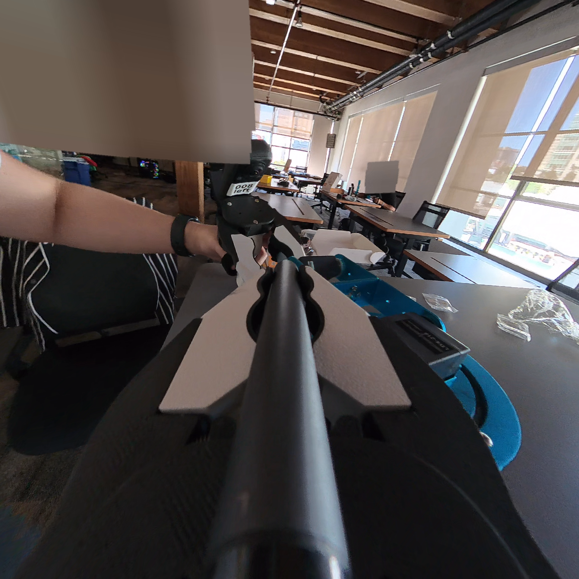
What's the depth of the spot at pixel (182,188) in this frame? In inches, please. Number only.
120.8
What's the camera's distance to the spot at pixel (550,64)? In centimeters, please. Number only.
296.8
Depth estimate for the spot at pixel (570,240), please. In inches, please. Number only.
111.8
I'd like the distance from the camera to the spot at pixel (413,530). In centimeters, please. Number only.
4.1
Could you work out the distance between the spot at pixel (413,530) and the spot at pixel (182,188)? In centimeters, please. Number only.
357.7
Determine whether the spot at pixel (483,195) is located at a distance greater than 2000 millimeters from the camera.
Yes
